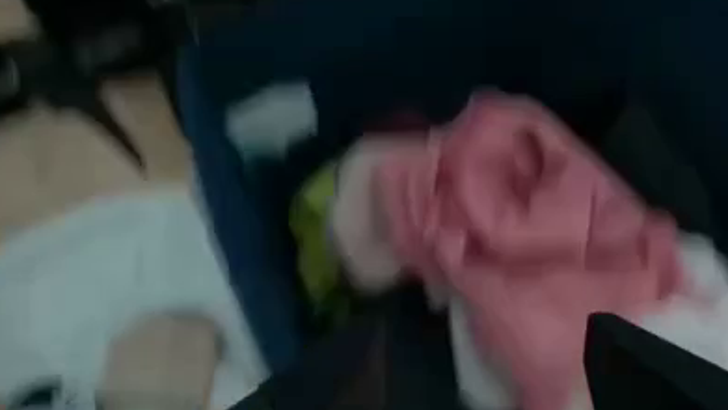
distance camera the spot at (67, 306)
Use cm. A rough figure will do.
49
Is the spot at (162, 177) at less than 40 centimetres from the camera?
Nope.
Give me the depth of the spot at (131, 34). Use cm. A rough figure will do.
37
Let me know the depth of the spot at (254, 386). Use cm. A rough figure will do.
45
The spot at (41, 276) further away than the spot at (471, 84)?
Yep.
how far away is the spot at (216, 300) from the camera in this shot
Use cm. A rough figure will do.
49
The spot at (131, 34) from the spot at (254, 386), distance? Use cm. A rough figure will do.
25
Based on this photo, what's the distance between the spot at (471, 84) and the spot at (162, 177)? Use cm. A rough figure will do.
32
